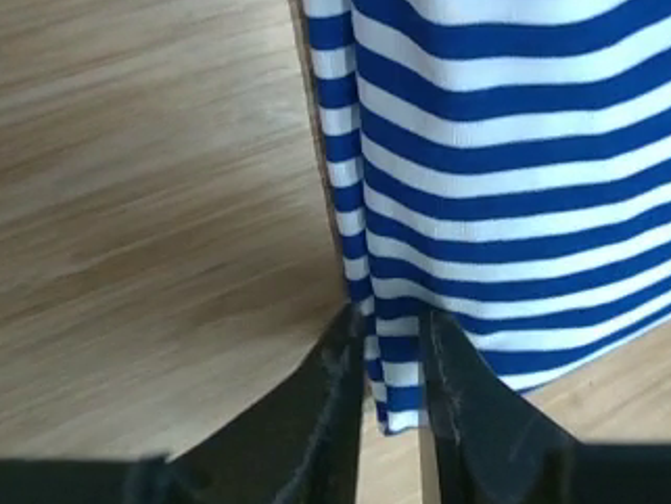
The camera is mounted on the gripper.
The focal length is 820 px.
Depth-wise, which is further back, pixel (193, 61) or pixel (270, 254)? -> pixel (270, 254)
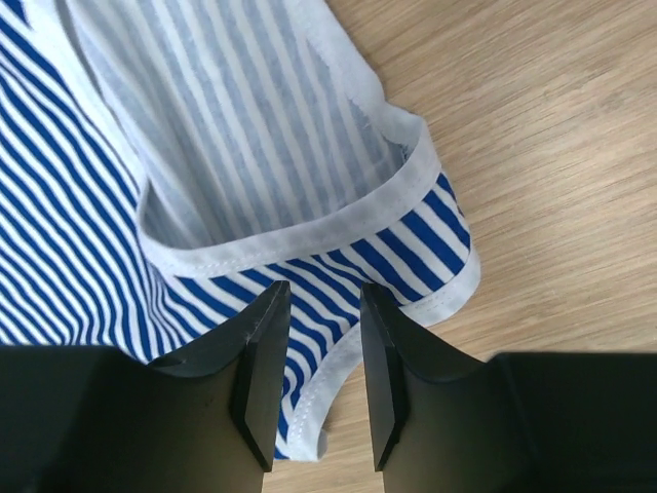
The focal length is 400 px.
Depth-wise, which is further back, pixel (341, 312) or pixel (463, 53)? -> pixel (341, 312)
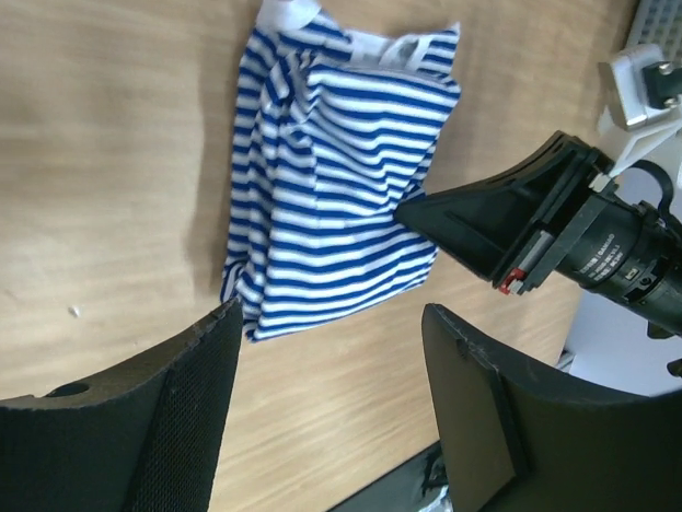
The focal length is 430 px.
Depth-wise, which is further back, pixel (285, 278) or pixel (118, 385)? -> pixel (285, 278)
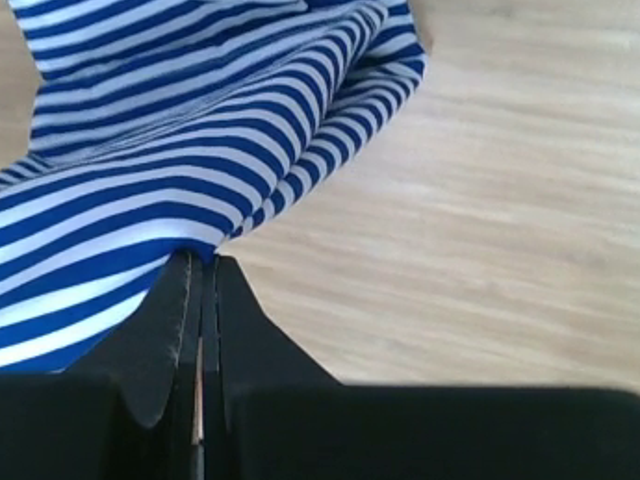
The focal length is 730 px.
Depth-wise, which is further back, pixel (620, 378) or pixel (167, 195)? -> pixel (620, 378)
